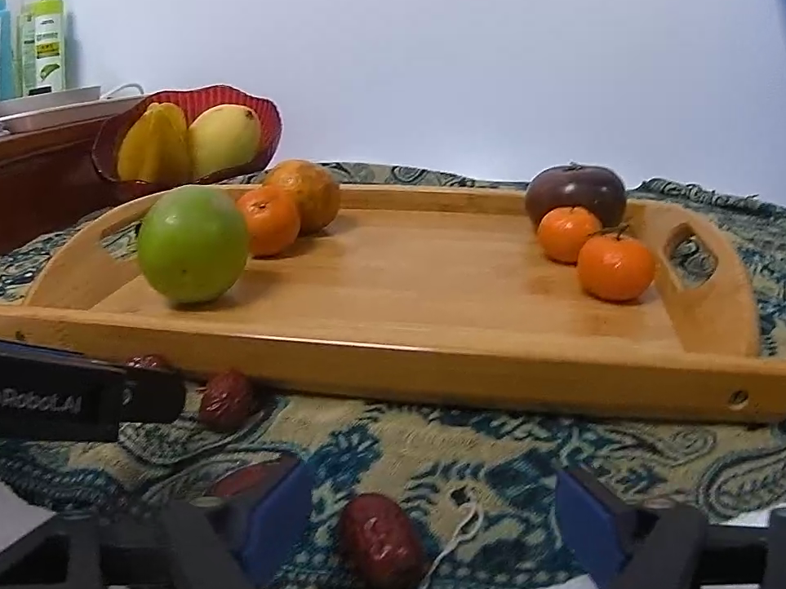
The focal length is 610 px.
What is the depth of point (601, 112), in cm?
74.8
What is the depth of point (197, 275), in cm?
27.4
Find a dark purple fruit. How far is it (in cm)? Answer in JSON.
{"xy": [596, 189], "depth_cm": 36.5}
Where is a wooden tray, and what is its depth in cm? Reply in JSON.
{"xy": [428, 293], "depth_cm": 30.8}
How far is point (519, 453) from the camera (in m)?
0.210
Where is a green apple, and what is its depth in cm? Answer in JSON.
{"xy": [192, 241], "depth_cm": 26.8}
